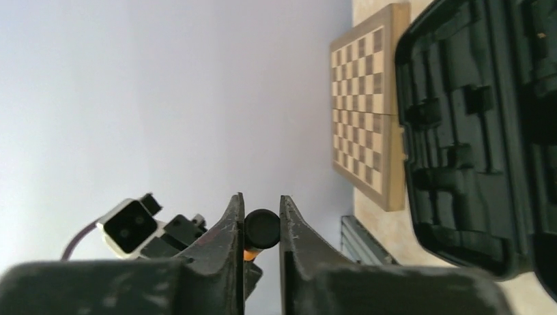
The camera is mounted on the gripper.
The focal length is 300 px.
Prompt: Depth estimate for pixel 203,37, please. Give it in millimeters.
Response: 631

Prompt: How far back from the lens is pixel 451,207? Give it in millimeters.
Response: 295

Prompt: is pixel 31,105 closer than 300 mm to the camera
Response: no

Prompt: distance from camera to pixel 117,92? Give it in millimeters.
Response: 631

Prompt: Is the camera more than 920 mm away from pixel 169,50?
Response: no

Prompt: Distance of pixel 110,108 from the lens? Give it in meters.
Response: 0.635

